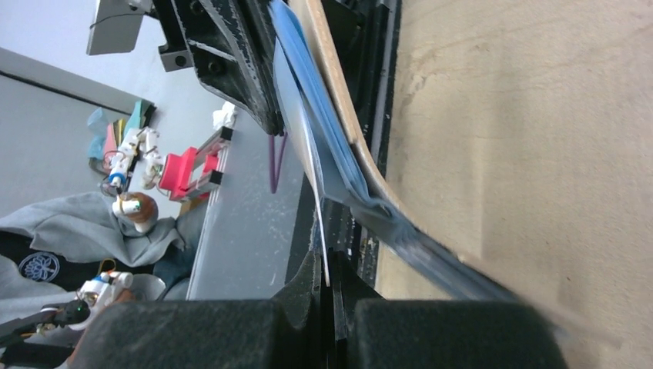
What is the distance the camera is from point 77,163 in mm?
2391

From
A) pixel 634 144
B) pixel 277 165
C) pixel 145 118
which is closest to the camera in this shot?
pixel 634 144

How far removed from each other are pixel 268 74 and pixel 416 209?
0.17 meters

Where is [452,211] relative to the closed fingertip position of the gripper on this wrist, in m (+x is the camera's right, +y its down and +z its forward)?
(0.085, -0.020, 0.084)

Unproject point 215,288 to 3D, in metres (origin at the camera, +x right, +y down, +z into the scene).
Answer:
(-0.208, 0.179, 0.592)

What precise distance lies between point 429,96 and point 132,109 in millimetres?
2784

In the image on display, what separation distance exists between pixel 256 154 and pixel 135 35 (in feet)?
3.09

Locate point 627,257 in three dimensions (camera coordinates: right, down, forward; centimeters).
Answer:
(13.1, 3.1, 14.6)

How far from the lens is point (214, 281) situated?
60.8 cm

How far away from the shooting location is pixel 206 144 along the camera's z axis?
88.7 cm

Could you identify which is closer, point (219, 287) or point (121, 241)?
point (219, 287)

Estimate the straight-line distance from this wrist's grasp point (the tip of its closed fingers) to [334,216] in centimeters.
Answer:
20.1

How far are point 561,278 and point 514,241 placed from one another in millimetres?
30

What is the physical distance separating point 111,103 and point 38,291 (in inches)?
77.20

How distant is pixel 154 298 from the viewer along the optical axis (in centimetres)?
104.0

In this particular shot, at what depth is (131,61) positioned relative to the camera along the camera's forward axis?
8.114 feet

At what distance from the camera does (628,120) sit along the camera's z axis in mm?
159

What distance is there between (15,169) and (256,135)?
2.54 metres

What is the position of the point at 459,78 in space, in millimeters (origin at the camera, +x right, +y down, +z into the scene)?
(98, -85, 257)

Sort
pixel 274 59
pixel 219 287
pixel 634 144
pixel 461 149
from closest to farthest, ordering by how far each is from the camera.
pixel 274 59
pixel 634 144
pixel 461 149
pixel 219 287

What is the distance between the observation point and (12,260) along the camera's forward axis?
3.010ft

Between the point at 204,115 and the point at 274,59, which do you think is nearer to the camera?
the point at 274,59

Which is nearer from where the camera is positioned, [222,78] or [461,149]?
[222,78]

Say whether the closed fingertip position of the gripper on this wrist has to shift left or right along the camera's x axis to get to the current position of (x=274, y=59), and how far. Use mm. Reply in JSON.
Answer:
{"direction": "left", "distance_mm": 21}

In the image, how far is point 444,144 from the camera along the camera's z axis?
252 mm

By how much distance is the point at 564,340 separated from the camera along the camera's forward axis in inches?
6.17

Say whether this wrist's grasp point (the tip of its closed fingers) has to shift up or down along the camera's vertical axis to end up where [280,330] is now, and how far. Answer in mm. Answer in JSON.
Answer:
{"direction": "up", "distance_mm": 19}
